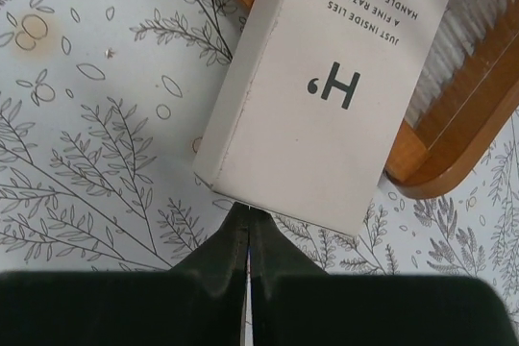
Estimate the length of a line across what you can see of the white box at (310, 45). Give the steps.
Physical size ≈ 6.4 cm
Edge pixels: (248, 21), (414, 85)
Apparent size = √((414 − 248)² + (85 − 21)²) = 178 px
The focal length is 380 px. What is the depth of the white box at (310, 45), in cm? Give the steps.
Distance from the camera = focal length × physical size / apparent size = 380 × 6.4 / 178 = 13.7 cm
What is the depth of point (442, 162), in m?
0.171
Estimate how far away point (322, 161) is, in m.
0.132
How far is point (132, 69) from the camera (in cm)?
15.3
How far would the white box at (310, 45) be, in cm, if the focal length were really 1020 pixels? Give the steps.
Distance from the camera = focal length × physical size / apparent size = 1020 × 6.4 / 178 = 36.7 cm
